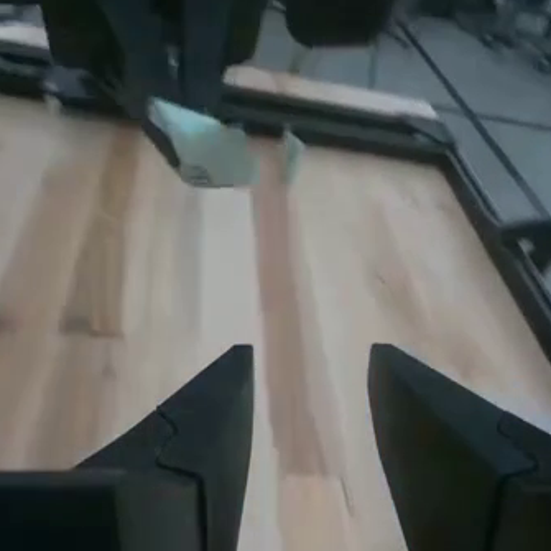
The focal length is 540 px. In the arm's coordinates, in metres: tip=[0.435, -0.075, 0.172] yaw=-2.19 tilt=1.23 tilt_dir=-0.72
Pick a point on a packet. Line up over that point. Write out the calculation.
Packet: at (203, 147)
Spot straight below the gripper: below the picture
Offset right in the picture ≈ -0.030 m
Offset up in the picture ≈ 0.059 m
Picture right, in the arm's axes = (cos(yaw), sin(yaw)) = (cos(-2.19), sin(-2.19)) = (-0.580, -0.814)
Picture up, in the arm's axes = (-sin(yaw), cos(yaw)) = (0.814, -0.580)
Move = offset right × picture right + offset up × picture up = -0.030 × (-0.580, -0.814) + 0.059 × (0.814, -0.580) = (0.065, -0.010) m
Goal = tip + move = (0.435, -0.075) + (0.065, -0.010) = (0.500, -0.085) m
Distance to move = √(0.065² + (-0.010)²) = 0.066 m
Already lined up (within 0.02 m)? 0.066 ≥ 0.02, so no
